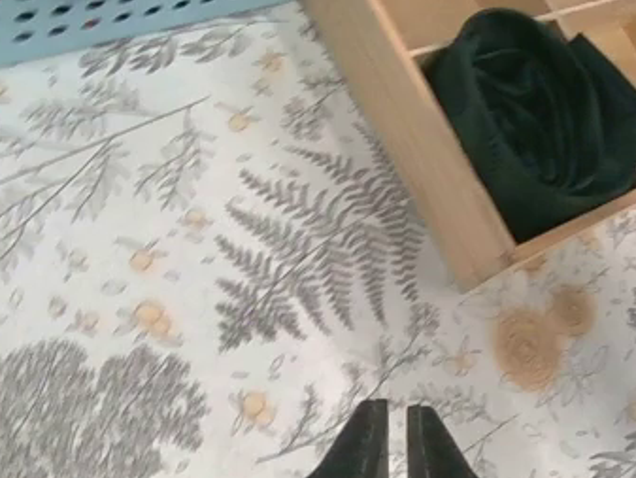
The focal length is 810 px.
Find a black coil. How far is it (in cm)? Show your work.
Pixel: (542, 112)
Edge pixels: (489, 8), (599, 206)
Span in the image = sqrt((599 - 489)^2 + (206 - 8)^2) = 227 px
Real span: about 11.4 cm
Distance = focal length * real span / span in the image = 810 * 11.4 / 227 = 40.7 cm
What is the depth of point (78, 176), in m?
0.35
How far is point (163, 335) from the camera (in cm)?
35.1
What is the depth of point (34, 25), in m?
0.33
